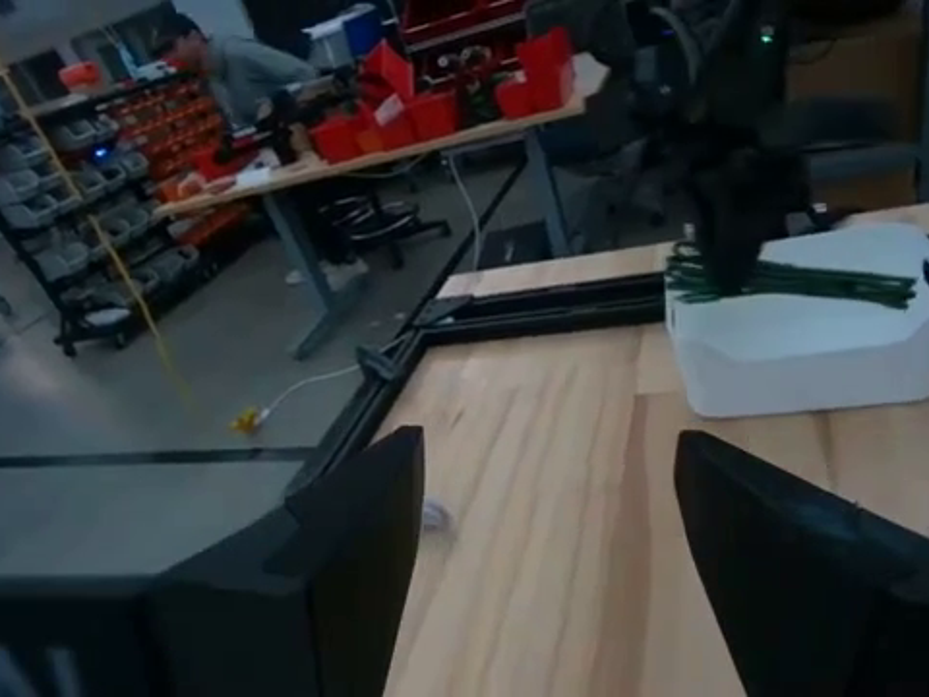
How far is the tray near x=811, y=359 from my fingertips (metres)? -> The gap is 0.390 m.
